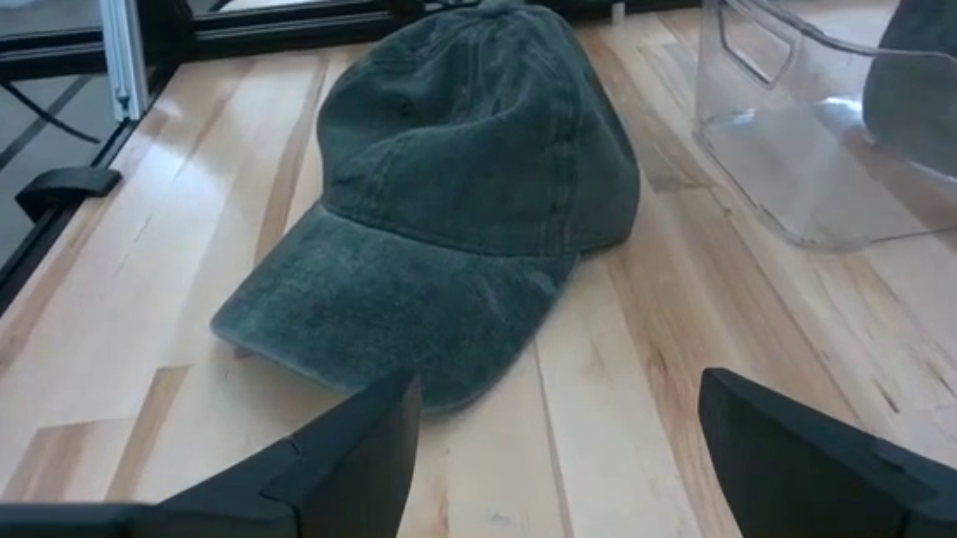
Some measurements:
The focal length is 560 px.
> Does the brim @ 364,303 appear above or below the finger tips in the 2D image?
Above.
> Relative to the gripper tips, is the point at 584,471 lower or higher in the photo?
Lower.
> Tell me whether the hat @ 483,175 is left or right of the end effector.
Left!
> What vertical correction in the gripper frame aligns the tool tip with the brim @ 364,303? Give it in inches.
1.2 in down.
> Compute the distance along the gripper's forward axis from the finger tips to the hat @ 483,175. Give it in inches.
6.2 in forward.
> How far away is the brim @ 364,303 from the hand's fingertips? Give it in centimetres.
About 14.0 cm.
